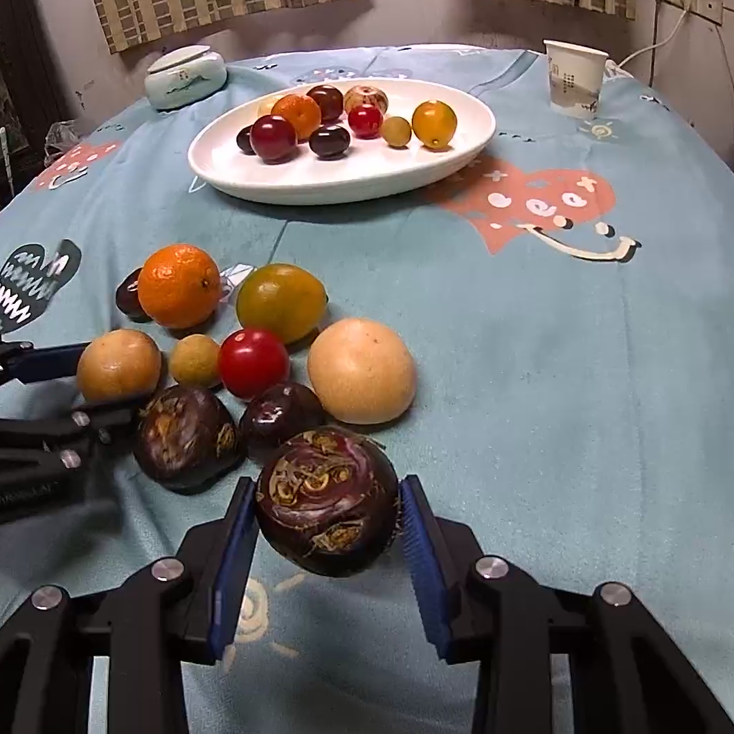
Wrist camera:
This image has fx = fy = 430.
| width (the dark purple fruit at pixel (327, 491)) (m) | 0.039 |
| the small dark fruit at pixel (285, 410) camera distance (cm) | 15.7 |
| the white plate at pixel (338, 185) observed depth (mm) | 235 |
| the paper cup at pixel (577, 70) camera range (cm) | 29.3 |
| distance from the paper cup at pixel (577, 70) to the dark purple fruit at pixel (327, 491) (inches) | 18.3 |
